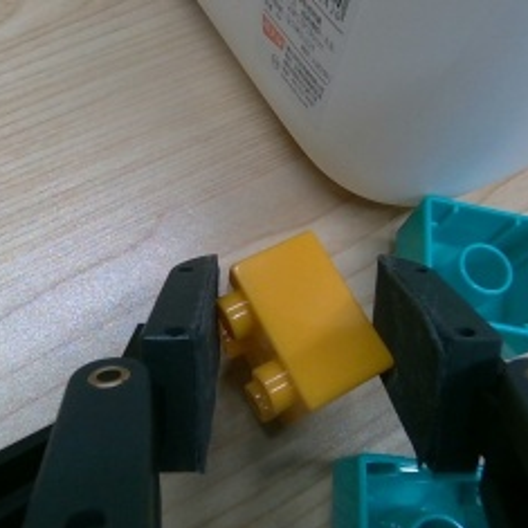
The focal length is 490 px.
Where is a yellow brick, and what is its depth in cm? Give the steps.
Position in the image: (302, 322)
Opposite edges: (258, 254), (331, 401)
Span in pixels = √((331 - 258)² + (401 - 254)²) = 164 px
True span ≈ 2.9 cm
Distance from the camera = focal length · true span / span in pixels = 490 · 2.9 / 164 = 8.7 cm
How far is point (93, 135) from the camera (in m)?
0.139
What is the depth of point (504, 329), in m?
0.108
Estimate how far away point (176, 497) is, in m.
0.106
